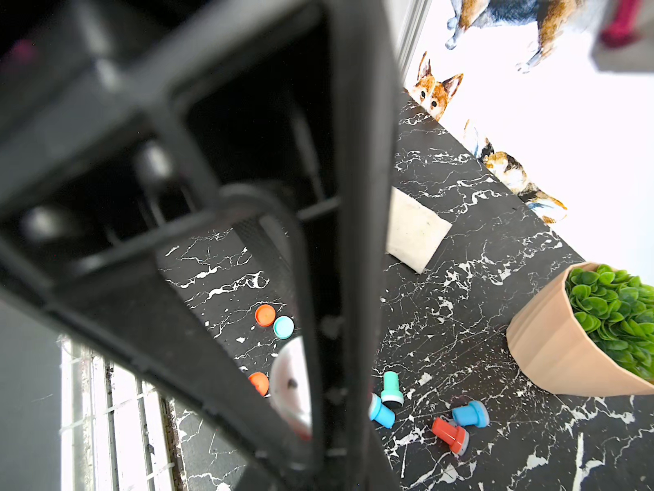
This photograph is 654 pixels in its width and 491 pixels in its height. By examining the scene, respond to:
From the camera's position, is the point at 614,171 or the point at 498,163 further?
the point at 498,163

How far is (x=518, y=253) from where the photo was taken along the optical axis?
508 millimetres

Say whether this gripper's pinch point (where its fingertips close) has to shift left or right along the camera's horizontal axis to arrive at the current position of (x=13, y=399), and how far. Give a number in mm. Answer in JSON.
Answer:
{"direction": "left", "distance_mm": 326}

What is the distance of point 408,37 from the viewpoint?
0.716 m

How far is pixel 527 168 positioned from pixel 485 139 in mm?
114

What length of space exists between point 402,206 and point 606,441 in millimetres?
401

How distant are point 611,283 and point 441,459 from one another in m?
0.405

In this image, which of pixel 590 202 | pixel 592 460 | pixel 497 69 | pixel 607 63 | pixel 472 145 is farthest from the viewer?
pixel 472 145

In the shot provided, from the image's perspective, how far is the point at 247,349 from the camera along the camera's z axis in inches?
13.49

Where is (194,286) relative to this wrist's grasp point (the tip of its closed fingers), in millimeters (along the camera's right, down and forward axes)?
(-185, 1, 284)

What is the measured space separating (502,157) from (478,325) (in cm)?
41.4

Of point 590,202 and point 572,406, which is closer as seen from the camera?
point 572,406

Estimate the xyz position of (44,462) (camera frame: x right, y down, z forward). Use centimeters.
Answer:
(-27.2, 19.5, 25.4)

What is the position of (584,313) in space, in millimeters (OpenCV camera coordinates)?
(294, 72, 317)

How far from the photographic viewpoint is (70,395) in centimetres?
28.7

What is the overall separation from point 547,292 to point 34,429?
1.898 ft

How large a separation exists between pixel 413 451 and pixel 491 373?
14.35 inches

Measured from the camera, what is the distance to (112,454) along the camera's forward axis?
26.9cm

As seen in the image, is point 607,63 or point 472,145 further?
point 472,145

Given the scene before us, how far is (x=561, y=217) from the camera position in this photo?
56.9 cm

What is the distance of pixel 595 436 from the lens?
35.0cm

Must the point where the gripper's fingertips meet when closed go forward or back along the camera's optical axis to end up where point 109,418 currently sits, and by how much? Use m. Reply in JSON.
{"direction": "forward", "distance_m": 0.190}

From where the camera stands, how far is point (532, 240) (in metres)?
0.532

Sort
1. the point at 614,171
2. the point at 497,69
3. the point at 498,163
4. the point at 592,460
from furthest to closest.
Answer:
the point at 498,163, the point at 497,69, the point at 614,171, the point at 592,460

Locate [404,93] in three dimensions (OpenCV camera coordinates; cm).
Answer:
(21.7, -39.9, 78.6)

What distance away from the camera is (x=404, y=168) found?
1.953 ft

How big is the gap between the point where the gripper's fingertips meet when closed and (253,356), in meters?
0.272
